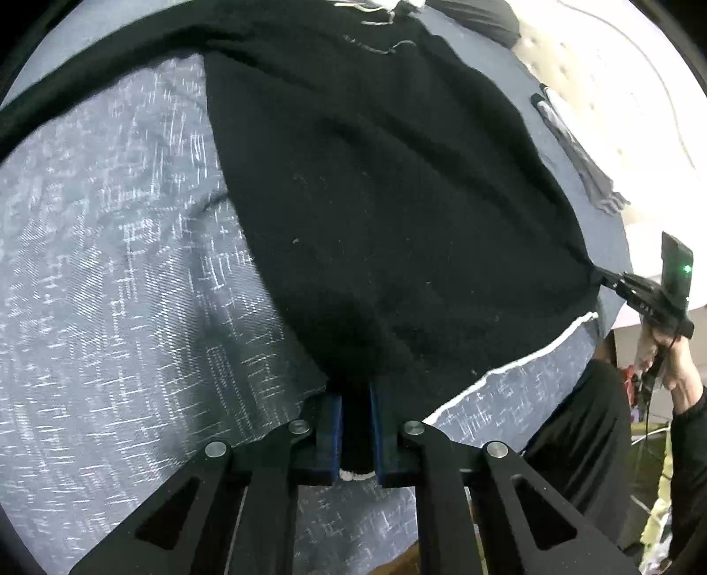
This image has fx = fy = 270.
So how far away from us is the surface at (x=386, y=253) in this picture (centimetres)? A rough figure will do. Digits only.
17

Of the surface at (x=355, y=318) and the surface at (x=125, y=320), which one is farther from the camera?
surface at (x=355, y=318)

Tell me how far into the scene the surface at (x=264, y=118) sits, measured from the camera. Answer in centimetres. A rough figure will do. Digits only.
15

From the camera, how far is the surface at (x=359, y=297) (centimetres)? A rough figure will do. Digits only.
15

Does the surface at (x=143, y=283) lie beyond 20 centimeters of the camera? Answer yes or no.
No.

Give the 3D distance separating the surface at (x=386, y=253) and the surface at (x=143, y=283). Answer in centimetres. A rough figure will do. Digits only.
14

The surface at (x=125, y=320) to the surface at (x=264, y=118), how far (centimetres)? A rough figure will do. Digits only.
16

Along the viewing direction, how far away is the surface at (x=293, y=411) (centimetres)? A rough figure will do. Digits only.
12

